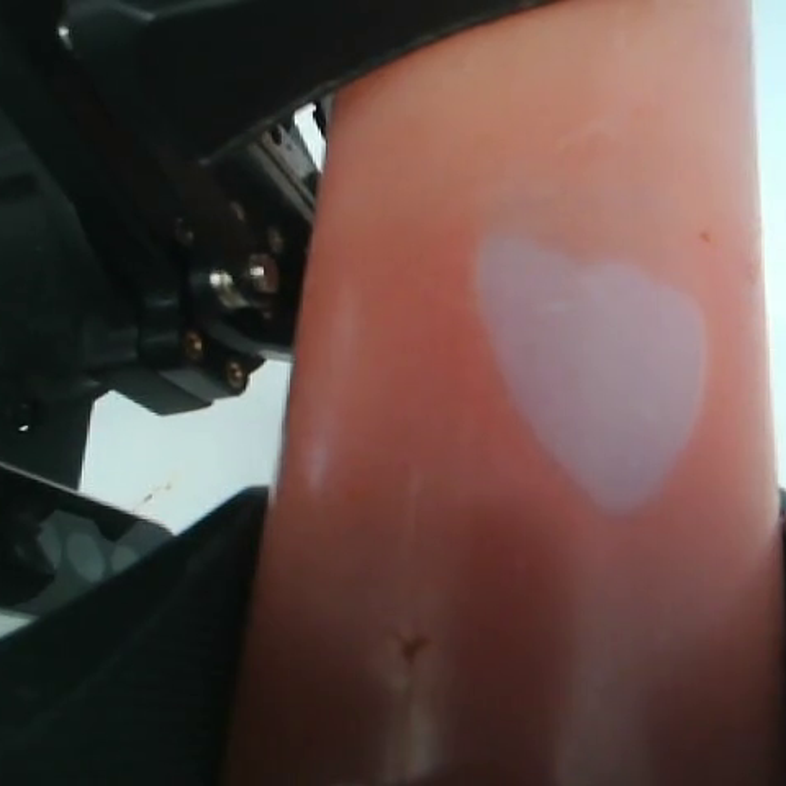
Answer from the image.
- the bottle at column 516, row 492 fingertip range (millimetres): 43
